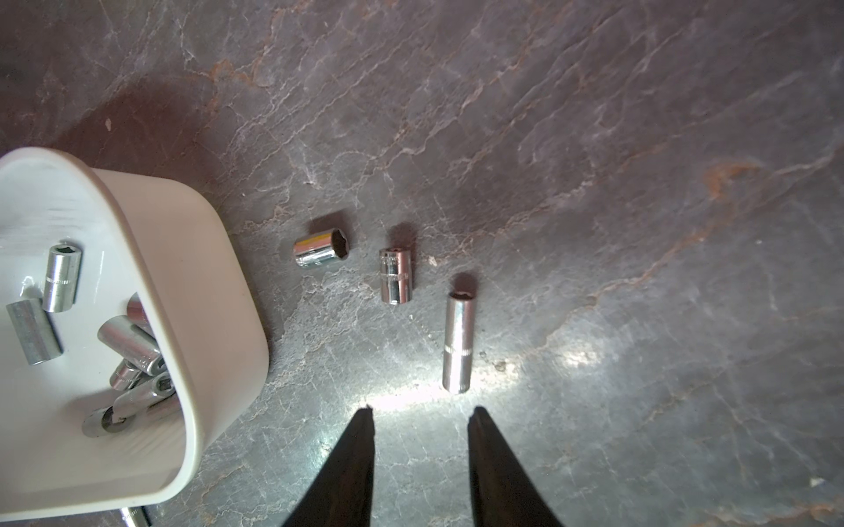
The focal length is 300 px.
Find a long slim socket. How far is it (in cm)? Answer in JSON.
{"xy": [461, 301], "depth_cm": 14.5}
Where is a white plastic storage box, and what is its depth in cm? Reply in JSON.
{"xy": [142, 211], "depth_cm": 13.5}
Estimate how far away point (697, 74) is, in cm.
12.0
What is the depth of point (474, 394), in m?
0.166
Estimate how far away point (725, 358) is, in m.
0.134
